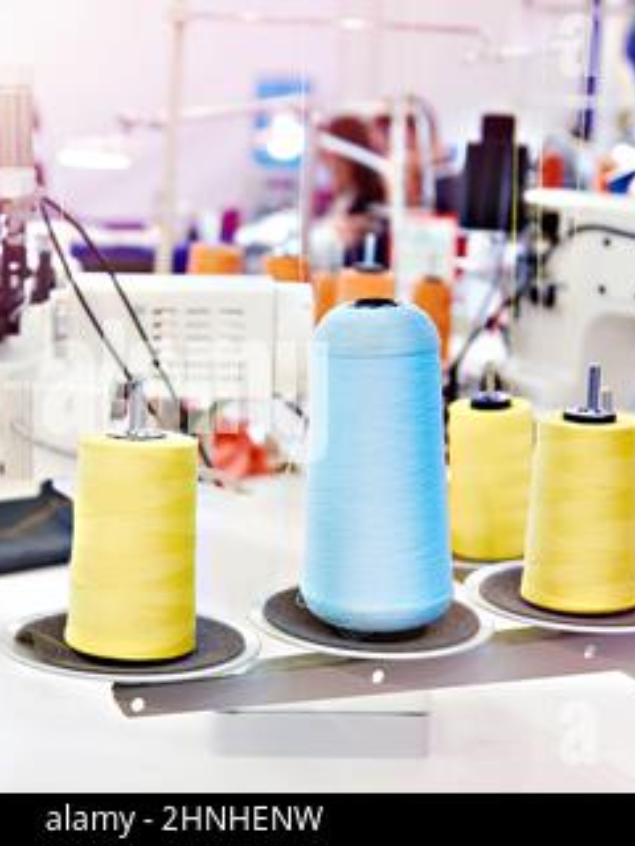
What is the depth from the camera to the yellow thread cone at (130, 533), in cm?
151.3
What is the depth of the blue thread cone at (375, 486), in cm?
151.9
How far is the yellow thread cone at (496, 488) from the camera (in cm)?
204.5
